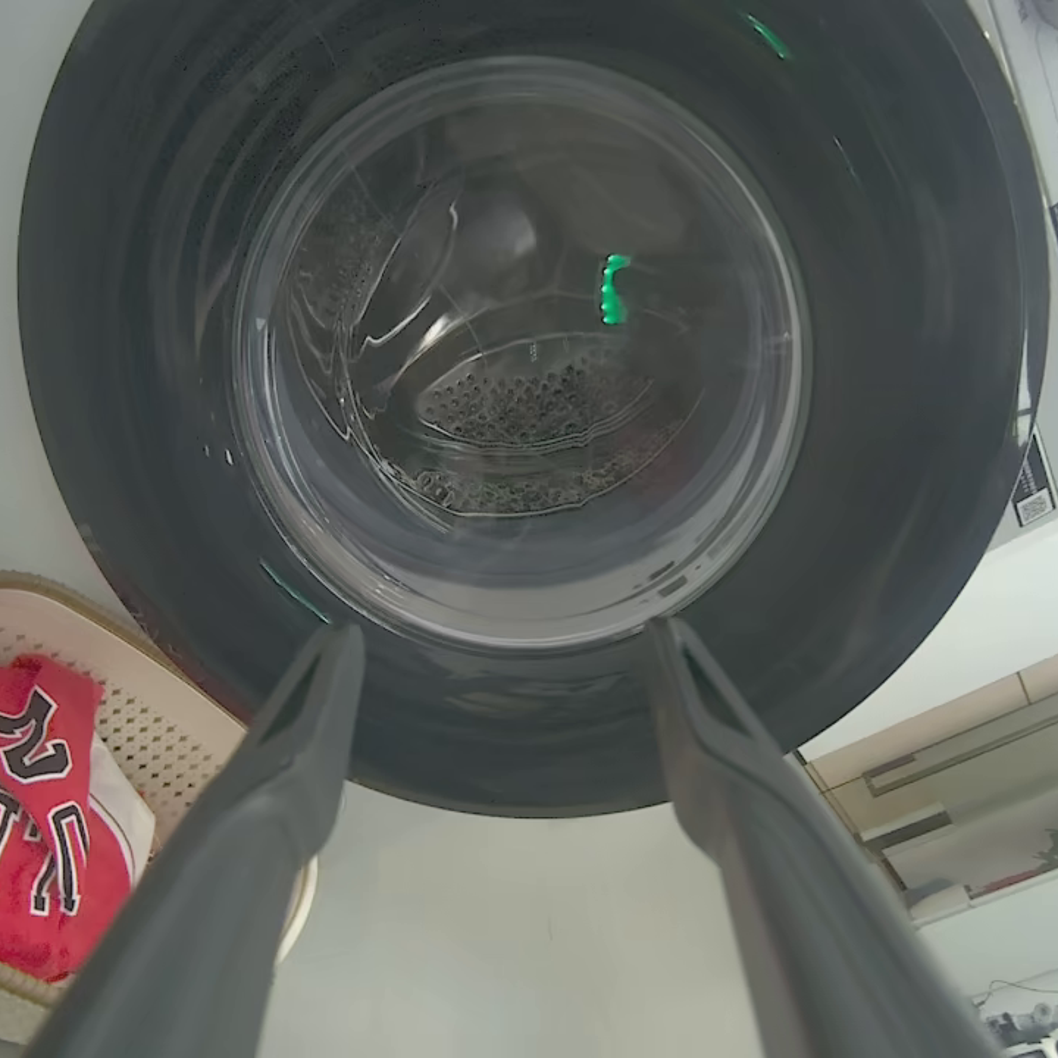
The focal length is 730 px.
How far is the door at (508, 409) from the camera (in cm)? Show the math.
Physical span ≈ 46.9 cm
Edges: (33, 409), (1019, 409)
Span in pixels = 1019 − 33 = 986 px
Depth = focal length × physical span / span in pixels = 730 × 46.9 / 986 = 34.7 cm
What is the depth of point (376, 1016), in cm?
64.8
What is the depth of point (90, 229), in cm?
32.3
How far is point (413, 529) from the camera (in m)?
0.46
